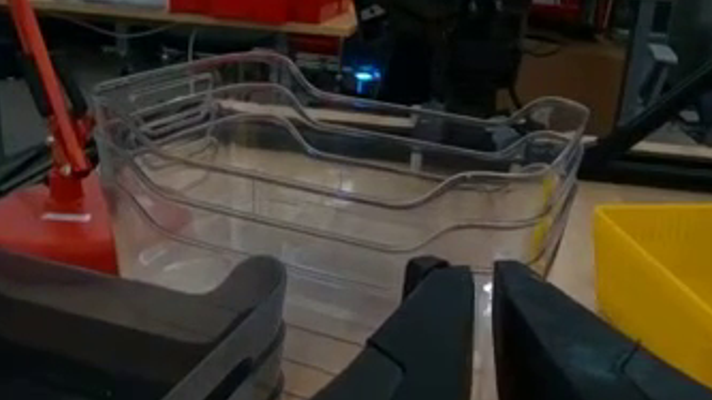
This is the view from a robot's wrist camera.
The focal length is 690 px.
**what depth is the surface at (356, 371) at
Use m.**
about 0.071 m

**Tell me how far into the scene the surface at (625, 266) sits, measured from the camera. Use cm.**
about 43.0 cm

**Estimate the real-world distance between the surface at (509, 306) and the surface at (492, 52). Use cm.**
about 61.8 cm

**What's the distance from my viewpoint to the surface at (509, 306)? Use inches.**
about 3.5 in

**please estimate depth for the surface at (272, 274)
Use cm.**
about 28.4 cm

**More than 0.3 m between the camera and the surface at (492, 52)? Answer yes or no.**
yes

